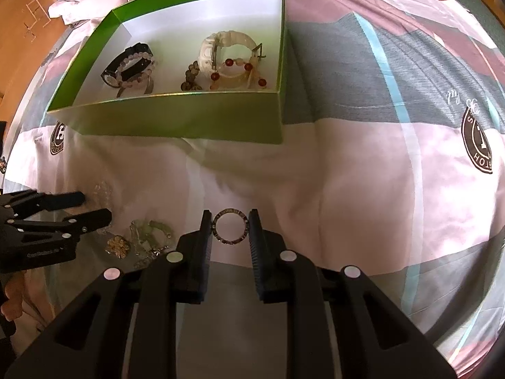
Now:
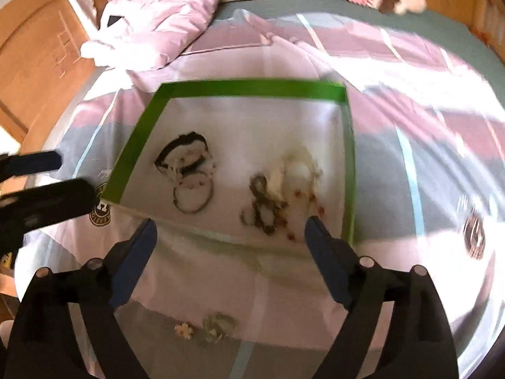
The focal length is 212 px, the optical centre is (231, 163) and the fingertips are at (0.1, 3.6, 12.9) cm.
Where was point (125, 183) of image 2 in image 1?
[74, 97]
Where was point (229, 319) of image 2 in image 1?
[163, 225]
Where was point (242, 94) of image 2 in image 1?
[185, 1]
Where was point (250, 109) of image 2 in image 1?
[194, 16]
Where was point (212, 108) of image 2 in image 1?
[159, 22]
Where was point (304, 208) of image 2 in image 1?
[241, 80]
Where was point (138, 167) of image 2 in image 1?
[86, 83]
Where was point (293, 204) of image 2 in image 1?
[227, 77]
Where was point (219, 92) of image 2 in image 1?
[165, 5]
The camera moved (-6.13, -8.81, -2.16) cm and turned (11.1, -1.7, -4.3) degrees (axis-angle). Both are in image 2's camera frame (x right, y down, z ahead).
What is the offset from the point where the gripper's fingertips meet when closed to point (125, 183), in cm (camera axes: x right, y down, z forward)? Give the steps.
In image 1: (74, 97)
Lens distortion: too large to triangulate
Depth ≈ 26.8 cm
Right of the camera ≈ -14.7 cm
Down from the camera ≈ 2.8 cm
From the fingertips = (right, down, depth) - fingertips = (-14.7, 2.8, 26.8) - (0.1, 3.6, 12.9) = (-14.8, -0.8, 13.9) cm
Between the fingers? no
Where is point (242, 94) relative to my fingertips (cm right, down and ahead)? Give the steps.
In image 1: (185, 1)
Lens distortion: too large to triangulate
Depth ≈ 29.5 cm
Right of the camera ≈ 1.6 cm
Down from the camera ≈ -9.8 cm
From the fingertips = (right, down, depth) - fingertips = (1.6, -9.8, 29.5) - (0.1, 3.6, 12.9) = (1.5, -13.4, 16.6) cm
Between the fingers? no
